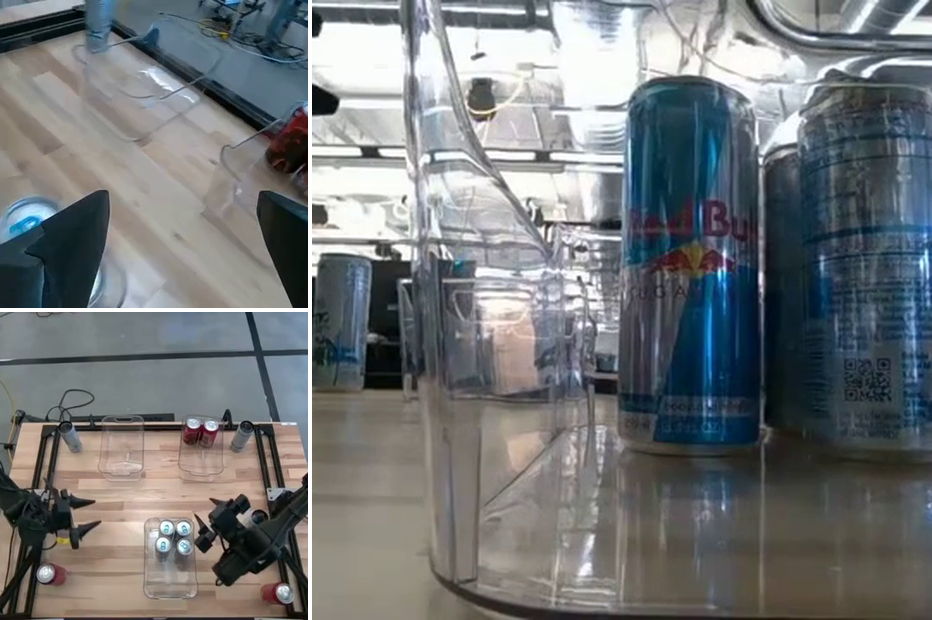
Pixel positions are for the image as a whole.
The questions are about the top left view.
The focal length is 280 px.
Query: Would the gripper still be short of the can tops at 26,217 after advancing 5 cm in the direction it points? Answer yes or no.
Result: Yes
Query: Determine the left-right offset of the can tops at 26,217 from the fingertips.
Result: 119 mm to the left
